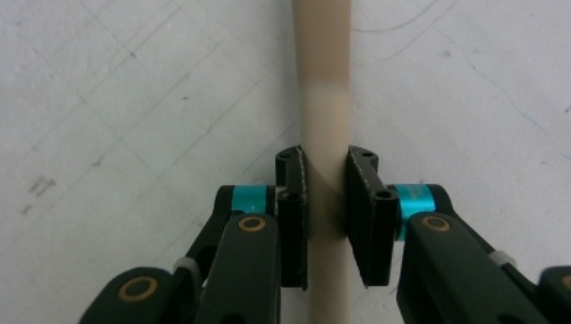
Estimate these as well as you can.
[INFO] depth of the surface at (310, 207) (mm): 89
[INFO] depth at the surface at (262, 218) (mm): 68
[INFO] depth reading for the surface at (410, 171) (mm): 108
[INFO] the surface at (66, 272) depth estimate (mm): 110
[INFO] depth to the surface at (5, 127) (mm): 113
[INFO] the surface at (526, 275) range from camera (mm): 106
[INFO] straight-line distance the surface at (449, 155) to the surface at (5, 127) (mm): 156
